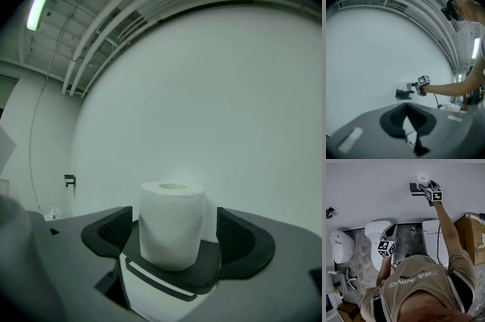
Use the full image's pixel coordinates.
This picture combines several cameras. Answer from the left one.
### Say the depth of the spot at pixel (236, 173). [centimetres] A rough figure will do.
12 centimetres

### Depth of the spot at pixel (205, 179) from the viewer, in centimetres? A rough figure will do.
14 centimetres

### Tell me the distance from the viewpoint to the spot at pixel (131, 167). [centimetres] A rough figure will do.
25 centimetres

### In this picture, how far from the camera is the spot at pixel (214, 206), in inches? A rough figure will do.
5 inches

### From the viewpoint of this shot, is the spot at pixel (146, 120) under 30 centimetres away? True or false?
true

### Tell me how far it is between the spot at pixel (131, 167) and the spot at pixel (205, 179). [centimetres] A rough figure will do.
18 centimetres

